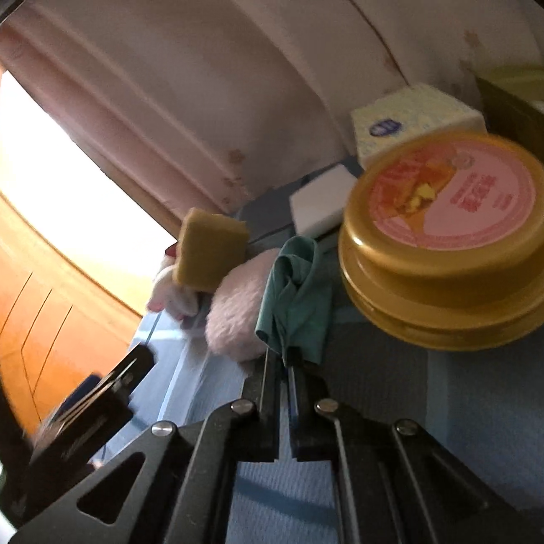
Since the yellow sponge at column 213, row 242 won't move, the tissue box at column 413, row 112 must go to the left in the image to meet it.
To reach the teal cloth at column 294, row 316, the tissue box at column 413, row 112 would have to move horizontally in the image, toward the left.
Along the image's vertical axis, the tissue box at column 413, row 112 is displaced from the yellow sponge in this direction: up.
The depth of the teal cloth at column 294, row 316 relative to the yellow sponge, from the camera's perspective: closer.
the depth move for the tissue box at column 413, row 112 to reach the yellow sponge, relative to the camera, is farther
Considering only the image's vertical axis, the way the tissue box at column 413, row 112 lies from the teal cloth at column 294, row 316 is up.
